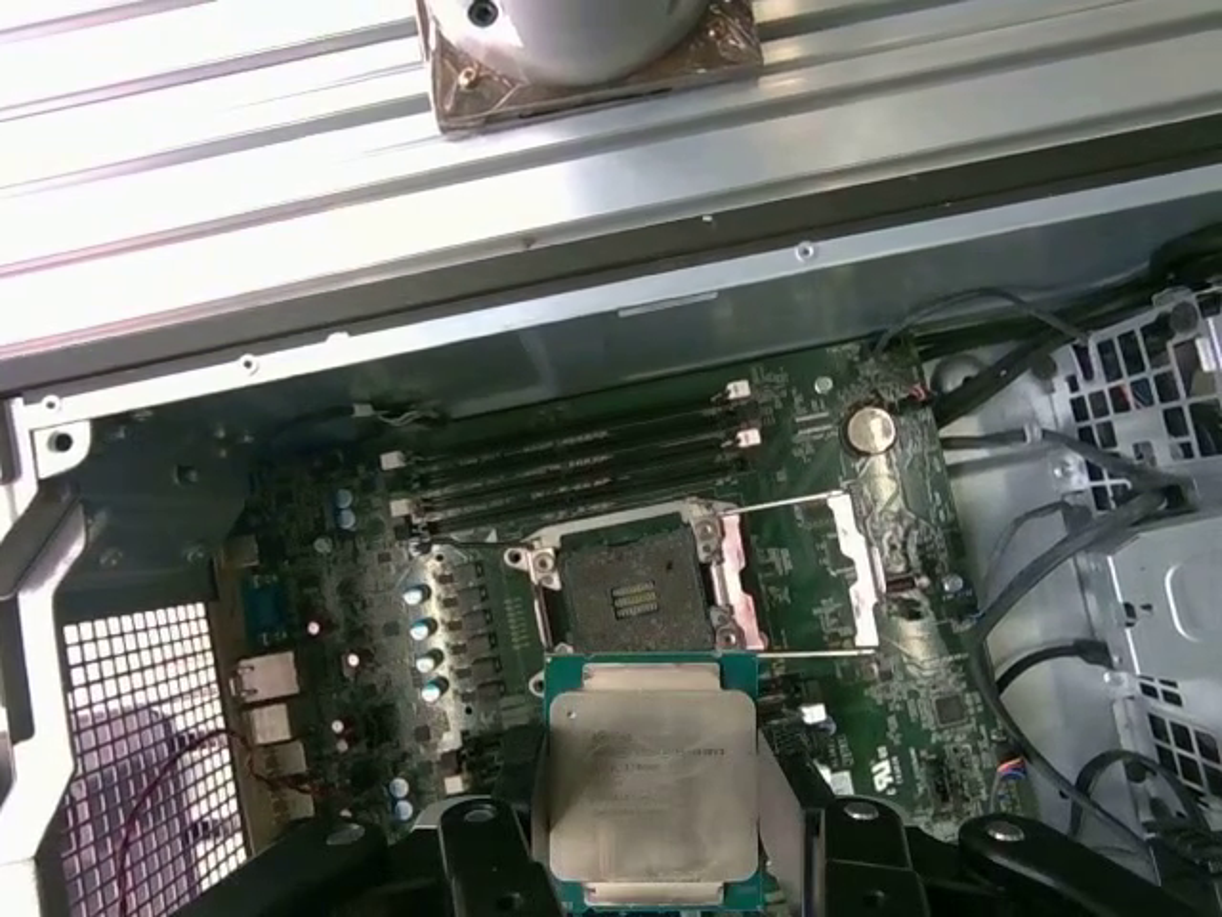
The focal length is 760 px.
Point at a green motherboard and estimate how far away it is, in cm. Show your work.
Location: (396, 535)
Edges: (302, 682), (966, 580)
Apparent size = √((966 − 302)² + (682 − 580)²) = 672 px
Physical size ≈ 28.2 cm
Depth = focal length × physical size / apparent size = 760 × 28.2 / 672 = 31.9 cm
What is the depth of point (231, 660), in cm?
29.9
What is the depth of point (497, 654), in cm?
32.3
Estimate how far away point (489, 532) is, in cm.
32.8
